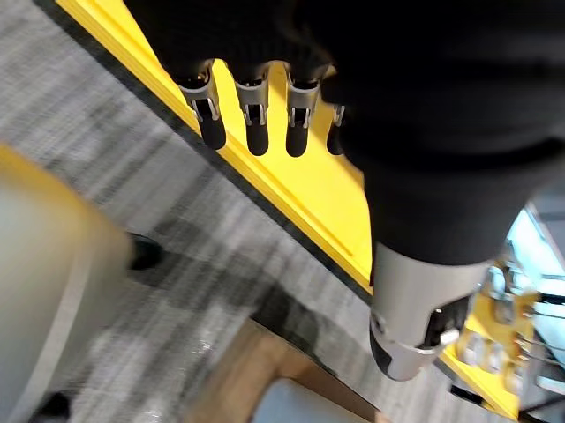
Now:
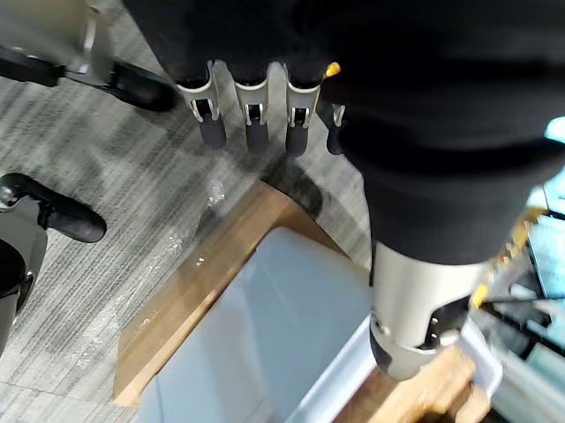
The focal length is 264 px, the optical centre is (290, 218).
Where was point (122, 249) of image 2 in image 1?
out of view
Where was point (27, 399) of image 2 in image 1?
out of view
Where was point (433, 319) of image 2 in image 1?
on the gripper
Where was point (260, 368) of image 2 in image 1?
out of view
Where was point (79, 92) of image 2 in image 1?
hidden
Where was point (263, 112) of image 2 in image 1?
on the gripper
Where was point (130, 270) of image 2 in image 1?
out of view
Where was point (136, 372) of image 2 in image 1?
out of view
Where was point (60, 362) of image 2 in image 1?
out of view
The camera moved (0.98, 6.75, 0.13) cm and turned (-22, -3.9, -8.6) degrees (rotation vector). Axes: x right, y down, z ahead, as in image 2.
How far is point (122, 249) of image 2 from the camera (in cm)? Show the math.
Match in image 1: out of view, so can't triangulate
Depth by eye ≈ 58.9 cm
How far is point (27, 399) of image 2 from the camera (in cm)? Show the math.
Match in image 1: out of view, so can't triangulate
Depth by eye ≈ 59.5 cm
